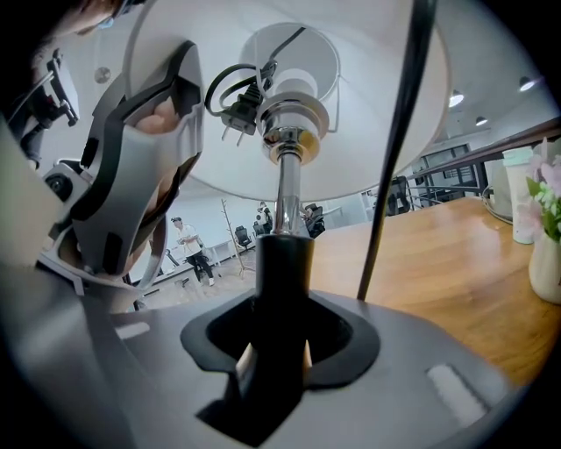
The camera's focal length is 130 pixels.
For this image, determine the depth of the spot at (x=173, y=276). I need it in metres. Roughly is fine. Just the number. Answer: 1.04
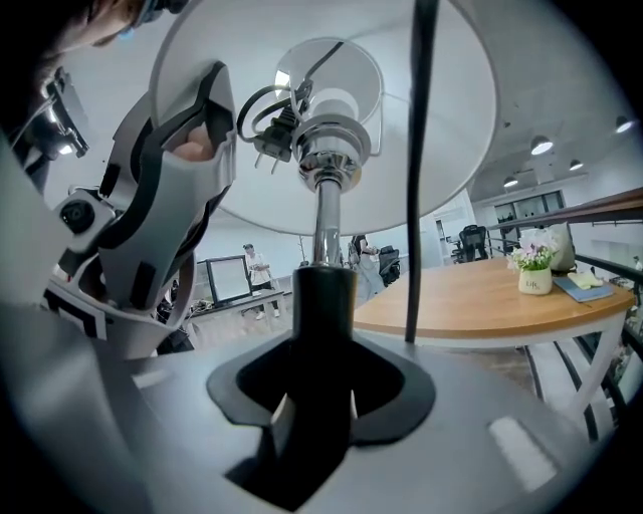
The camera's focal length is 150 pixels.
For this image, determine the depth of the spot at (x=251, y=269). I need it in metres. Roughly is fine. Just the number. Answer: 2.99
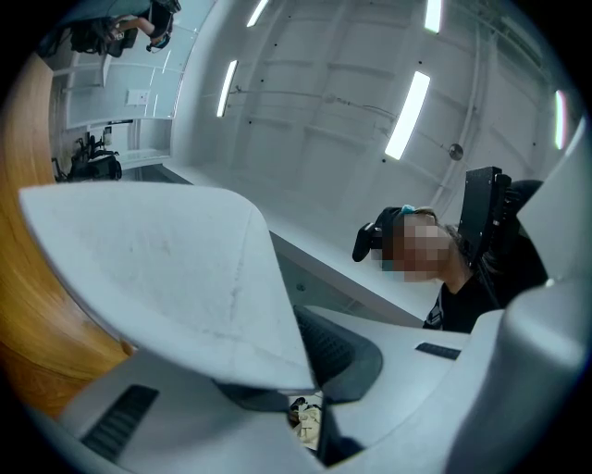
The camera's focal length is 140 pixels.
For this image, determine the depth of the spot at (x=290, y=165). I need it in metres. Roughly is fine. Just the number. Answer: 2.55
